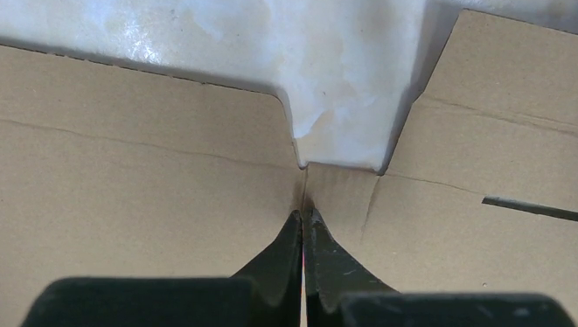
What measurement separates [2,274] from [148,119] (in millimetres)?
117

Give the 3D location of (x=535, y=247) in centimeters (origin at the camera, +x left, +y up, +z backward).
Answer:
(-10.4, -3.6, -15.3)

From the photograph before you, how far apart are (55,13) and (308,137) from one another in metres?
0.089

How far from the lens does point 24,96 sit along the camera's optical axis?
0.437 ft

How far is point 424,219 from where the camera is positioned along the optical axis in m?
0.150

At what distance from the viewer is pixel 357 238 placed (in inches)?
6.17

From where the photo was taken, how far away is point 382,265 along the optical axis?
16.4 cm

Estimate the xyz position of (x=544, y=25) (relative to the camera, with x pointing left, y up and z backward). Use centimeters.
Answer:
(-7.9, 4.3, -11.3)

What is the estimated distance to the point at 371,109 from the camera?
13.0 centimetres

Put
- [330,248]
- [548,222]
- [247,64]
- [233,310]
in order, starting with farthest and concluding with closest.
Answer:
[548,222]
[247,64]
[330,248]
[233,310]

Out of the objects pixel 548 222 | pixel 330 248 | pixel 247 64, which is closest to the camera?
pixel 330 248

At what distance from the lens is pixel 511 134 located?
129mm

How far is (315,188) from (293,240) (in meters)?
0.040

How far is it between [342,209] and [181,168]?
64 millimetres

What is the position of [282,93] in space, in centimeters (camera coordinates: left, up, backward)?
(0.2, 2.4, -12.9)

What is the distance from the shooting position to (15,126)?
140 millimetres

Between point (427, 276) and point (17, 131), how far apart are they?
0.573 ft

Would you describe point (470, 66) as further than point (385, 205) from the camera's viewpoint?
No

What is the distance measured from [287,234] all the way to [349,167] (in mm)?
41

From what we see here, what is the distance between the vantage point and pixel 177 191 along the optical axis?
0.150m

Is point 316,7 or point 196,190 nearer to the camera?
point 316,7

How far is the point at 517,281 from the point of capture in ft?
0.536
